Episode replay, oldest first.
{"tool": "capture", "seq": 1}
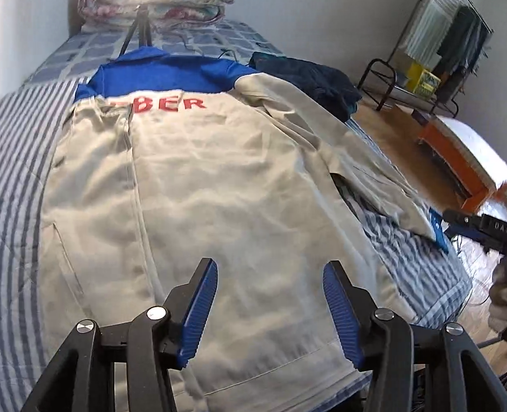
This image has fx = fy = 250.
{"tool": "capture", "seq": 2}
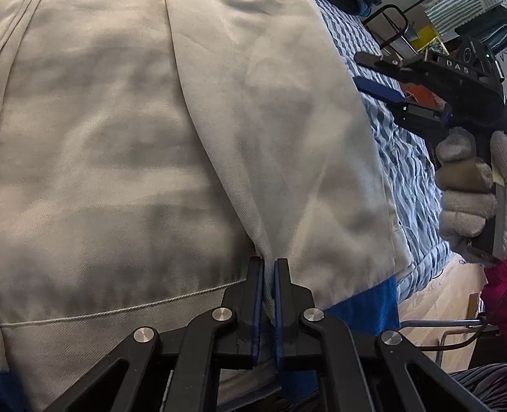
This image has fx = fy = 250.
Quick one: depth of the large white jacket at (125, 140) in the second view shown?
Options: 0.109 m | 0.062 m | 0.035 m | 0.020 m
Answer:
0.109 m
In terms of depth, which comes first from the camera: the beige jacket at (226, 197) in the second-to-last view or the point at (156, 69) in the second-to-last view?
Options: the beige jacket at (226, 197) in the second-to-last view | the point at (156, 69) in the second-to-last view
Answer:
the beige jacket at (226, 197) in the second-to-last view
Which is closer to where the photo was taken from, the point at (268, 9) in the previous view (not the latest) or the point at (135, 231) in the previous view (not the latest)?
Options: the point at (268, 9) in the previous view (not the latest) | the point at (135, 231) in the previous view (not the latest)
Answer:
the point at (135, 231) in the previous view (not the latest)
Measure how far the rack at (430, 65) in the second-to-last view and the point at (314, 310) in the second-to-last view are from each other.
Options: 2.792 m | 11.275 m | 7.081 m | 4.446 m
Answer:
2.792 m
